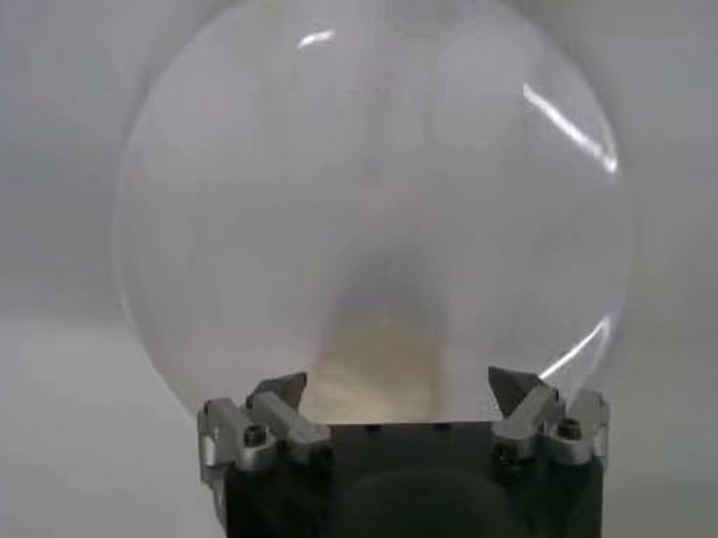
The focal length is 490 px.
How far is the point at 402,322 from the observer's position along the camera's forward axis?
0.29 meters

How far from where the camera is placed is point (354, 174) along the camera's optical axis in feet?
0.96

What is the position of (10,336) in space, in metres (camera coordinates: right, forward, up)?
(-0.202, 0.291, -0.040)

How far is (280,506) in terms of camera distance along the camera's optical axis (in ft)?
0.43

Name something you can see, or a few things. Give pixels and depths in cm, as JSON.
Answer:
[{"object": "baozi", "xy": [380, 364], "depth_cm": 29.2}]

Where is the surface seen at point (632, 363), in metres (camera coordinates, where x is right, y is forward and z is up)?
(0.174, 0.297, -0.060)

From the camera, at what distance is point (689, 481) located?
0.958 feet

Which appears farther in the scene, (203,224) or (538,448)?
(203,224)

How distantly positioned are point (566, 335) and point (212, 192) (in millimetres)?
231

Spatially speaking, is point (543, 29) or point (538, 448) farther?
point (543, 29)

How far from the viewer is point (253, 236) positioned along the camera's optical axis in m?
0.29

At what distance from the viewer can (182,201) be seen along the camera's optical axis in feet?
0.95

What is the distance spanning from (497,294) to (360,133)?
12.8 centimetres

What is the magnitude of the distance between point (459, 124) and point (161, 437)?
259 millimetres

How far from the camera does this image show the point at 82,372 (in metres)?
0.29

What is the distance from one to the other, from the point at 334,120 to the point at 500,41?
0.11m

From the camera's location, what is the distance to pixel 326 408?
291 millimetres
